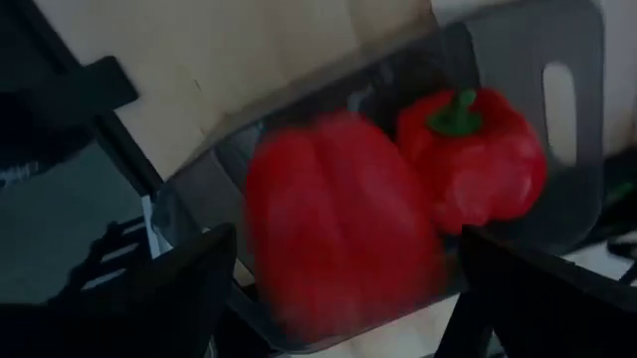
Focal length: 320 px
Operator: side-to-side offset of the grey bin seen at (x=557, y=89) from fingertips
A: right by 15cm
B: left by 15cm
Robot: A
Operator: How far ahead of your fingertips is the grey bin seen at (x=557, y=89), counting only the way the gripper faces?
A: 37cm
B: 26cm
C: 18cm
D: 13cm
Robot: D
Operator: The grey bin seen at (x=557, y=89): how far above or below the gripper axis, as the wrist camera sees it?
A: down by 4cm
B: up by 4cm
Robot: B
